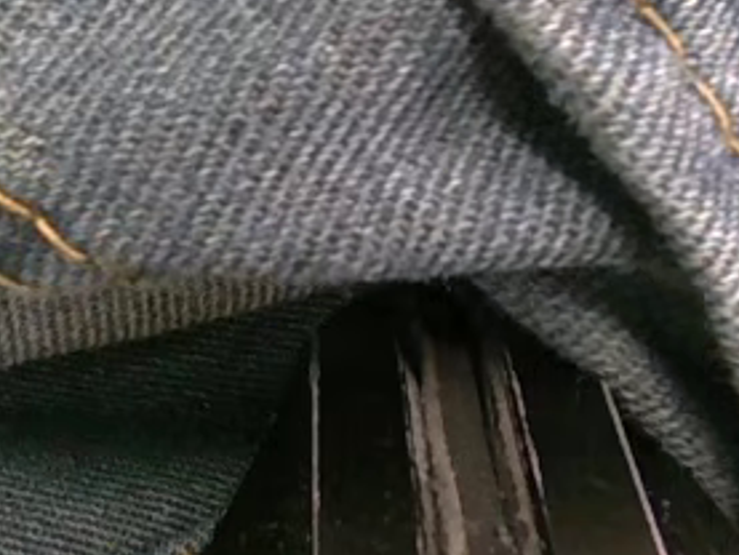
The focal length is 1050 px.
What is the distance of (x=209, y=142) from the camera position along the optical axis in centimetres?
6.6

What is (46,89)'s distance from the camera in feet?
0.21

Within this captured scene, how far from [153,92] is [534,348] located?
0.102 feet

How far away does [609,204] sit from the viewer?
68mm

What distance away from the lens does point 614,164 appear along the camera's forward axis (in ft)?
0.21

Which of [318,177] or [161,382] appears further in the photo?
[161,382]

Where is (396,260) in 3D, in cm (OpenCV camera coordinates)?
(0.2, -0.1, 6.8)

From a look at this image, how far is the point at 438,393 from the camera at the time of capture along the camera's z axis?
71 millimetres

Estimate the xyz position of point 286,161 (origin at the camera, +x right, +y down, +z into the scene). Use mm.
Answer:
(-5, -7, 66)

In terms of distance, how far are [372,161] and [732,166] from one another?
0.02m

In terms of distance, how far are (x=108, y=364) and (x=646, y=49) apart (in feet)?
0.17

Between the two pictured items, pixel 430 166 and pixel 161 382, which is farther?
pixel 161 382

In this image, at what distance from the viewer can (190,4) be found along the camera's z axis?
6.5cm

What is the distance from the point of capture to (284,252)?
6.8 centimetres

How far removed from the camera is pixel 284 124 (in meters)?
0.07

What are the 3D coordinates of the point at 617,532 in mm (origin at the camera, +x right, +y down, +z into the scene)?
(15, 15, 63)

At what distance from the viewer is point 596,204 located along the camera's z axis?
0.222 ft
